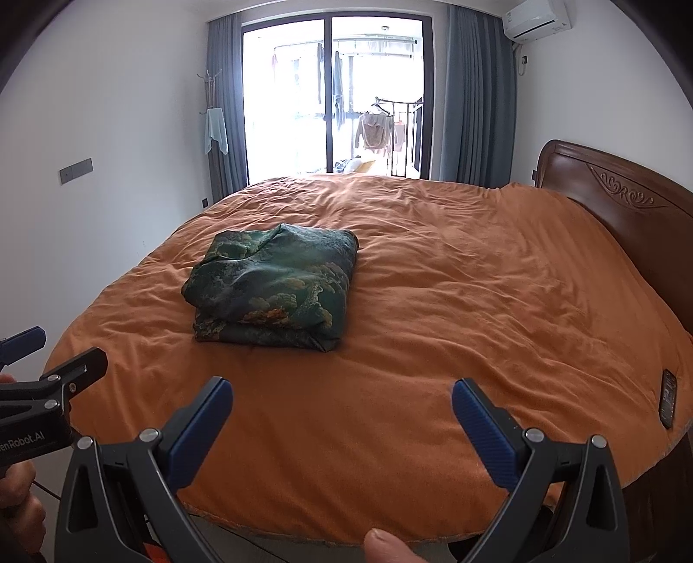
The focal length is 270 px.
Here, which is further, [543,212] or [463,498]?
[543,212]

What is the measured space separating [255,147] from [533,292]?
115.26 inches

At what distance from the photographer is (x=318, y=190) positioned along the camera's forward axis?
1.217 m

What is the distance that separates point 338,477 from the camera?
231 millimetres

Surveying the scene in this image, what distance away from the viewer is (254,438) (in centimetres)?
26.6

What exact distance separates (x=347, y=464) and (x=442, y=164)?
2.599 meters

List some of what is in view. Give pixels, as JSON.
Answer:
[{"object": "black phone", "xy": [668, 402]}, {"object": "wooden headboard", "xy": [628, 208]}]

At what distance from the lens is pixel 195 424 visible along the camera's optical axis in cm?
7.6

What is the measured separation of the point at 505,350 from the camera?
1.271 ft

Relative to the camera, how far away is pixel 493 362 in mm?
359

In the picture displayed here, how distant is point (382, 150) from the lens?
2616 mm

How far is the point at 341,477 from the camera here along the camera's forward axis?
230 millimetres

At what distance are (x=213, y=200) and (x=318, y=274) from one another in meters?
2.587

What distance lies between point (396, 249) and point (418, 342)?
0.328 metres

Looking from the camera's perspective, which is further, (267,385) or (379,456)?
(267,385)

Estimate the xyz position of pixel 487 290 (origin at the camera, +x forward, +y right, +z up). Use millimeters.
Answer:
(527, 329, 19)

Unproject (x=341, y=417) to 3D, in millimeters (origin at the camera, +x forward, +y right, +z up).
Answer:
(290, 1, -140)

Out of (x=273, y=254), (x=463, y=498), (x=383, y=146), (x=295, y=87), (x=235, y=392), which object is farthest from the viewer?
(x=383, y=146)
